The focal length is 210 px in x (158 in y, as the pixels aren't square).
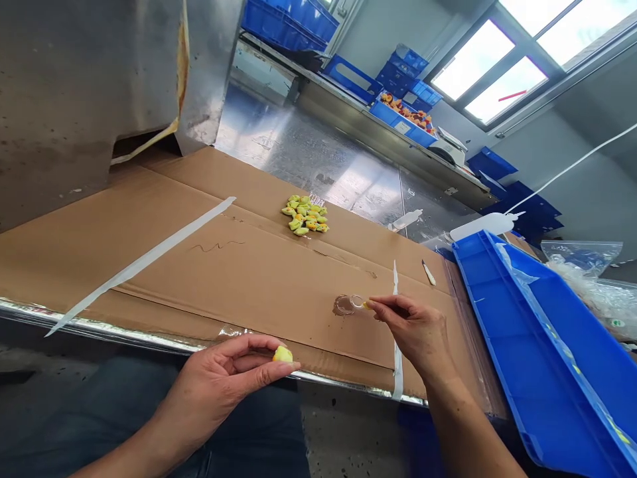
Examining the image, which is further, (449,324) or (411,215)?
(411,215)

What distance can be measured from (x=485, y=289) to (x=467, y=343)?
0.628 feet

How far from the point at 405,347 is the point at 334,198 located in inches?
17.32

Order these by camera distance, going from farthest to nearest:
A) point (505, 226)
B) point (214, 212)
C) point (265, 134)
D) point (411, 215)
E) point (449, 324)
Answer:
point (265, 134), point (505, 226), point (411, 215), point (449, 324), point (214, 212)

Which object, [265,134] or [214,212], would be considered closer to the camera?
[214,212]

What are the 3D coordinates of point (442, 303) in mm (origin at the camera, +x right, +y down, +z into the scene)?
(277, 188, 452)

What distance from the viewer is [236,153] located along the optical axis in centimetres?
48.0

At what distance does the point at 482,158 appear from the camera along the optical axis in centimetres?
273.2

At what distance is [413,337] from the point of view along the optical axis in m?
0.224

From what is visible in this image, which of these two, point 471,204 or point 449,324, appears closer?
point 449,324

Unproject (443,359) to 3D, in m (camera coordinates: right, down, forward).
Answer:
(0.130, 0.165, 0.210)

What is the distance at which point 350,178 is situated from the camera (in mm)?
664

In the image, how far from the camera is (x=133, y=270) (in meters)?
0.234

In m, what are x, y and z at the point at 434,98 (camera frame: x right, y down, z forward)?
(1.195, -1.915, 2.086)

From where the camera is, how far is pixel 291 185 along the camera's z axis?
0.498 metres

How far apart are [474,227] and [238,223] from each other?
78.3 cm

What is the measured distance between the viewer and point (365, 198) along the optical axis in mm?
623

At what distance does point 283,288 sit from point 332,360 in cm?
13.6

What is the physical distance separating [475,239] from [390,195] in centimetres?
31.8

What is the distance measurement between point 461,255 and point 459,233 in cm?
16.8

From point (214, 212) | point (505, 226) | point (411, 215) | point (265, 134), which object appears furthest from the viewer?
point (265, 134)

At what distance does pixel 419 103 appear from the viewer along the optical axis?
6.826ft

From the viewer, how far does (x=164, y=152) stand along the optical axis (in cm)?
37.2
